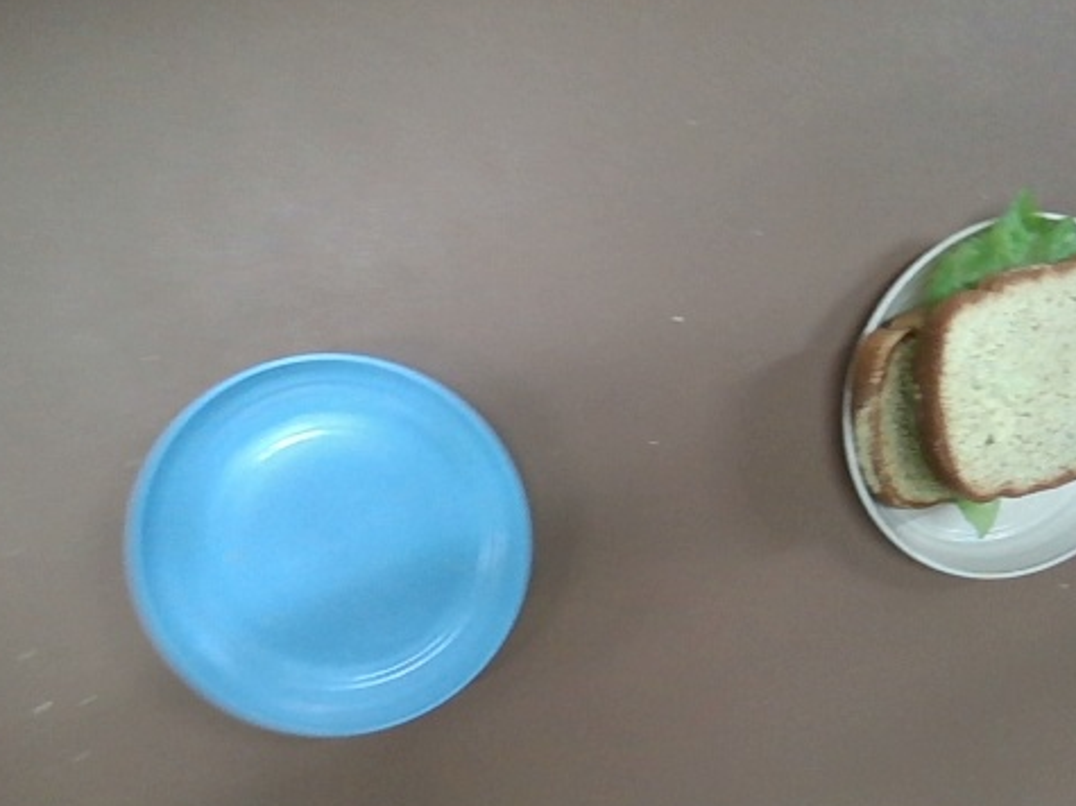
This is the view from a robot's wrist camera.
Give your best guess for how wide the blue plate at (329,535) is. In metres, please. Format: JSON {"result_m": 0.201}
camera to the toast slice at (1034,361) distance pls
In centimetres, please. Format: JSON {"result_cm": 42.5}
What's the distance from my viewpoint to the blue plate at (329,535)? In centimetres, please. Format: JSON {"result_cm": 45.6}
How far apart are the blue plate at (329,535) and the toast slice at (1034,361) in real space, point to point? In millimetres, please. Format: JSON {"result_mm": 361}
